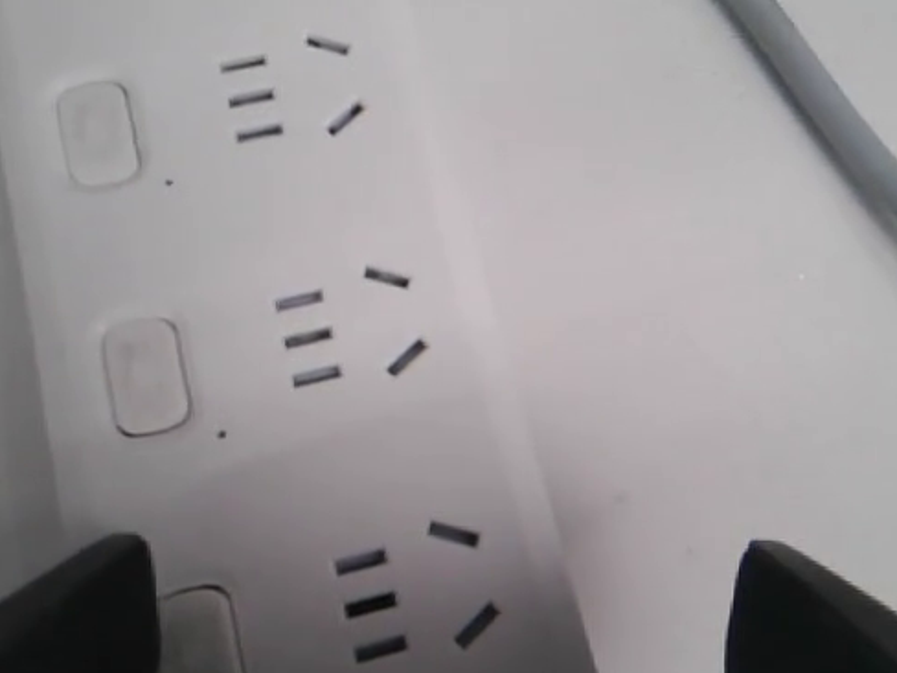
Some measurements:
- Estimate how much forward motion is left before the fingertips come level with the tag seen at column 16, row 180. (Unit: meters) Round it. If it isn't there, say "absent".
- absent
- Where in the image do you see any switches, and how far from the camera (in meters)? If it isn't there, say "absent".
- column 199, row 655, 0.13m
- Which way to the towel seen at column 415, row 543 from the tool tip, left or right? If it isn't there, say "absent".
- absent
